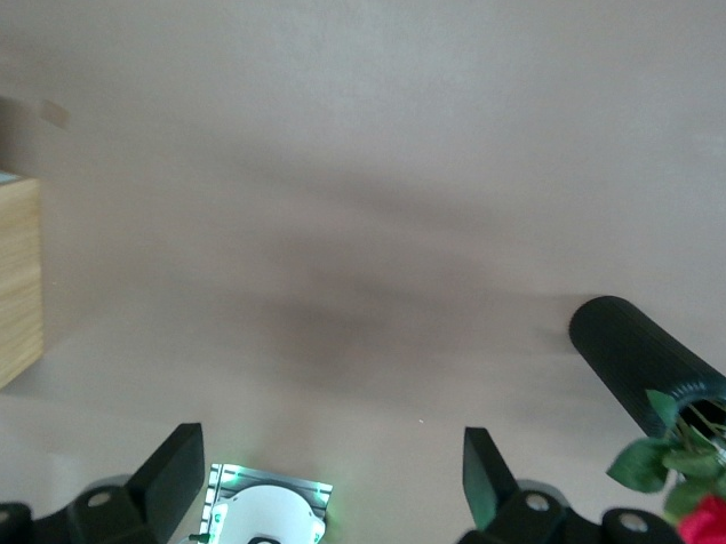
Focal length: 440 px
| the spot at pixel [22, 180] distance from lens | 20.4 in. |
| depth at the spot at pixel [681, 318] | 23.7 in. |
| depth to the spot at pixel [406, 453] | 27.1 in. |
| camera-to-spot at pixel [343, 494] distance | 28.4 in. |
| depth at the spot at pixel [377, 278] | 22.9 in. |
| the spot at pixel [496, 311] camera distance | 23.5 in. |
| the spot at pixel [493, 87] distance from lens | 19.5 in. |
